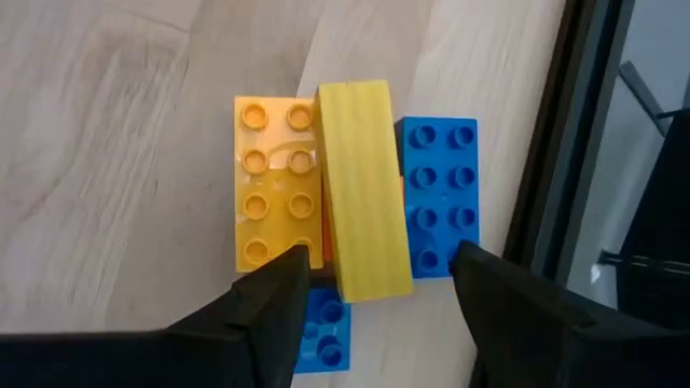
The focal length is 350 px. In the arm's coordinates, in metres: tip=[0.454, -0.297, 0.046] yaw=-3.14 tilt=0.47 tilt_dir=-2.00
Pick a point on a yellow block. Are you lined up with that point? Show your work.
Yellow block: pixel (366, 188)
Where the gripper would land: (375, 253)
Gap right in the picture ≈ -0.004 m
Gap up in the picture ≈ 0.021 m
Picture right, in the arm's axes = (cos(yaw), sin(yaw)) = (cos(-3.14), sin(-3.14)) = (-1.000, -0.002)
Picture up, in the arm's axes = (-sin(yaw), cos(yaw)) = (0.002, -1.000)
Move = gap right · picture right + gap up · picture up = -0.004 · (-1.000, -0.002) + 0.021 · (0.002, -1.000) = (0.004, -0.021) m
New position = tip + move = (0.454, -0.297) + (0.004, -0.021) = (0.458, -0.318) m
Distance to move = √(0.004² + (-0.021)²) = 0.021 m
Lined up (within 0.02 m)? 0.021 ≥ 0.02, so no
